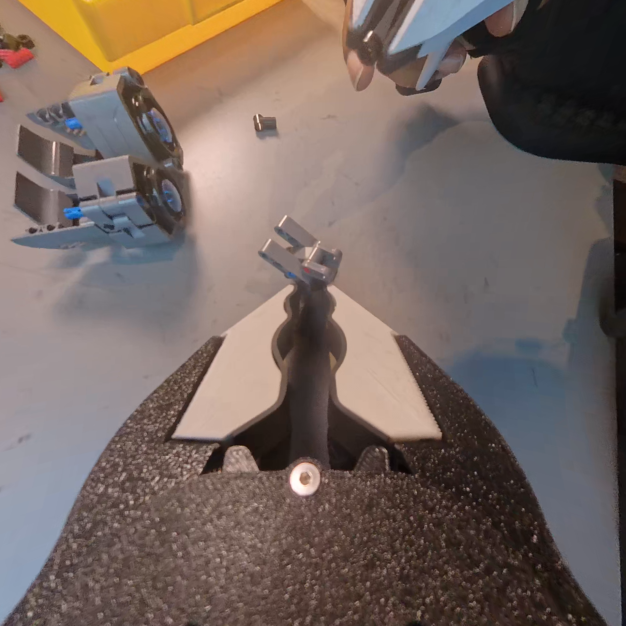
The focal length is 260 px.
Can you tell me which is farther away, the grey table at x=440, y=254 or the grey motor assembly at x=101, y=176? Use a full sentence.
Between the grey table at x=440, y=254 and the grey motor assembly at x=101, y=176, the more distant from the lens is the grey table.
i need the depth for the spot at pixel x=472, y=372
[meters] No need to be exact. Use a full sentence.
The spot at pixel x=472, y=372 sits 0.17 meters from the camera.
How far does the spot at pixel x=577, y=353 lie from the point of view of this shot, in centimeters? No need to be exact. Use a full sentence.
The spot at pixel x=577, y=353 has a depth from the camera of 18 centimeters.
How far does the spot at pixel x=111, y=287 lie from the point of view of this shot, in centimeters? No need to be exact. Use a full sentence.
Looking through the camera, the spot at pixel x=111, y=287 is about 15 centimeters away.
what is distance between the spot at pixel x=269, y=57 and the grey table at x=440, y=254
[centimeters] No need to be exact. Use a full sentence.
The distance of the spot at pixel x=269, y=57 from the grey table at x=440, y=254 is about 21 centimeters.
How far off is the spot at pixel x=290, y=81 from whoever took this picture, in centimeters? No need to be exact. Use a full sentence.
From where the picture was taken, the spot at pixel x=290, y=81 is about 21 centimeters away.
